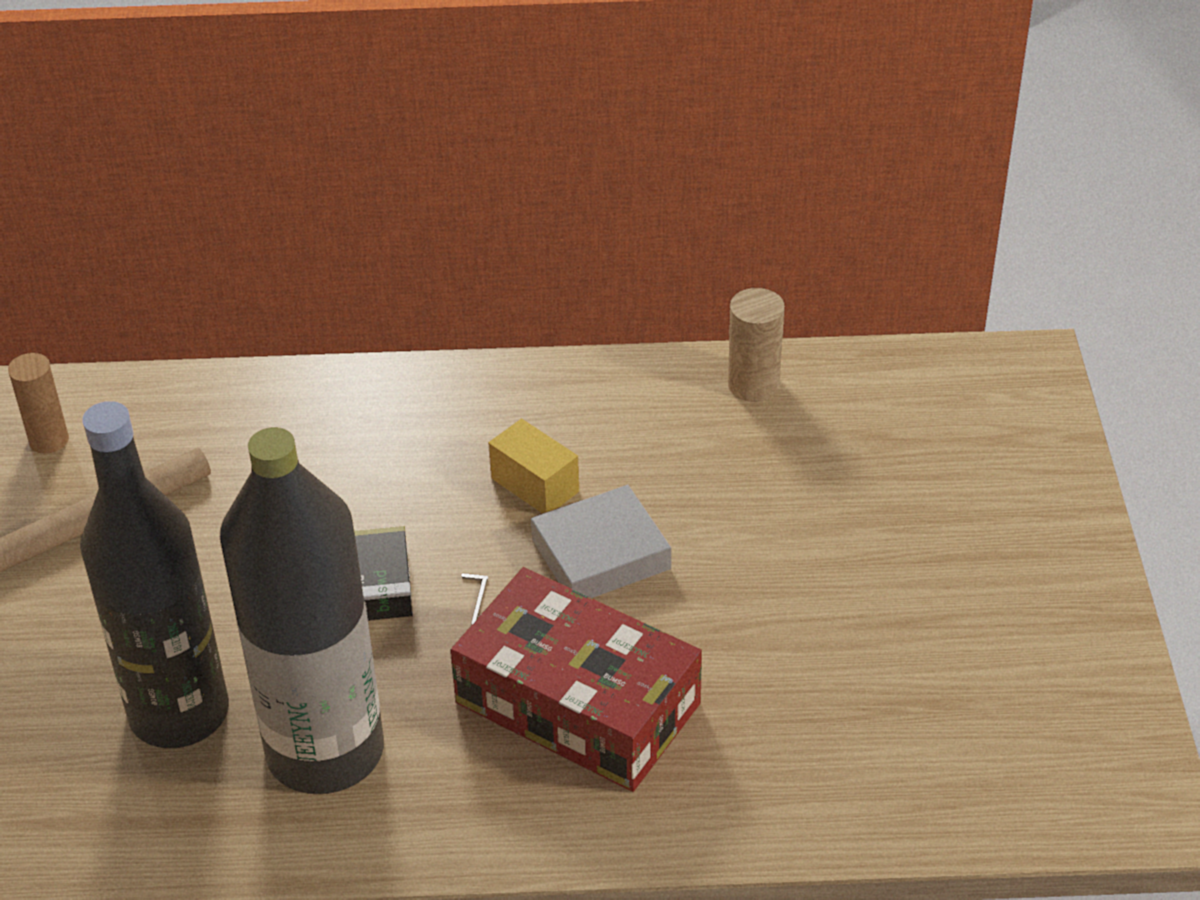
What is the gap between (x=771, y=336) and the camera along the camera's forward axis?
176.9cm

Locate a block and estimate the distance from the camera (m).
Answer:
(534,466), 1.707 m

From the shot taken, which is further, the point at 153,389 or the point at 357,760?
the point at 153,389

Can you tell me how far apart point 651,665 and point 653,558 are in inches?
5.92

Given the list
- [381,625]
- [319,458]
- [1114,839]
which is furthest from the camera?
[319,458]

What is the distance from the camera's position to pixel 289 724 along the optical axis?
147.6 cm

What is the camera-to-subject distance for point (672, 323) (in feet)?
7.595

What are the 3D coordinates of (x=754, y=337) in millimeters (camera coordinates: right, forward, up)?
(129, 1766, 94)

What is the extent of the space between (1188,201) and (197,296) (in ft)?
5.711

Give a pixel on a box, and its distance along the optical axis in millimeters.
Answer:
(577, 677), 1522 millimeters

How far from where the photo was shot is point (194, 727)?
1554mm

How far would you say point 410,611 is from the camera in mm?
1645

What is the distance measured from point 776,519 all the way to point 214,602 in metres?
0.453

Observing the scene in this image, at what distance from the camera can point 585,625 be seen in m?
1.557

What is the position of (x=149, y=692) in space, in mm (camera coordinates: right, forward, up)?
(-322, 1517, -173)

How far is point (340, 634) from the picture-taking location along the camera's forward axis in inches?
56.16

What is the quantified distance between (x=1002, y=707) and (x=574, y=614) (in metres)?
0.326

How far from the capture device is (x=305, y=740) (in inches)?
58.52

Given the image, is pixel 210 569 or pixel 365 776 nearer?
pixel 365 776
